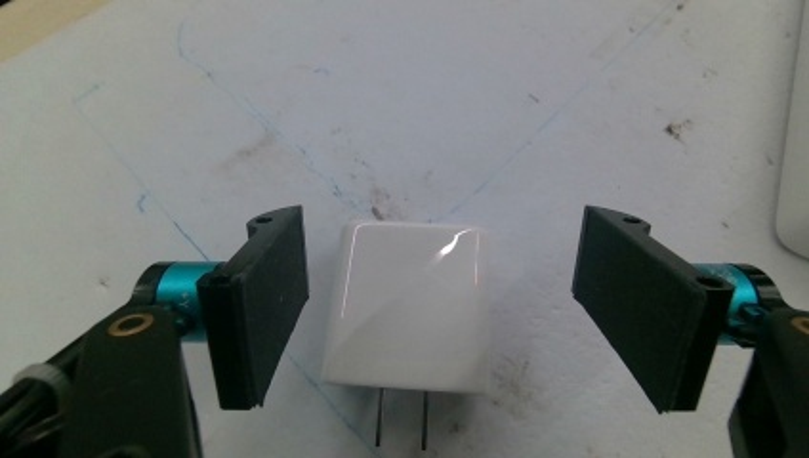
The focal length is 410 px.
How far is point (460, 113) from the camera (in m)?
0.176
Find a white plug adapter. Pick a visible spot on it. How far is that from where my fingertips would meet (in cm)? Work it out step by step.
Where the fingertips would meet: pixel (442, 251), depth: about 11.2 cm
White plug adapter: pixel (409, 306), depth: about 11.7 cm
Forward = object depth - fingertip depth = 11.7 - 11.2 = 0.5 cm
Right of the fingertips: about -0.9 cm
Down from the fingertips: about 1.6 cm
Distance = sqrt(forward^2 + right^2 + down^2) = sqrt(0.5^2 + (-0.9)^2 + 1.6^2) = 1.9 cm
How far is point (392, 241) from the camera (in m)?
0.126
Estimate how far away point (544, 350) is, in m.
0.137
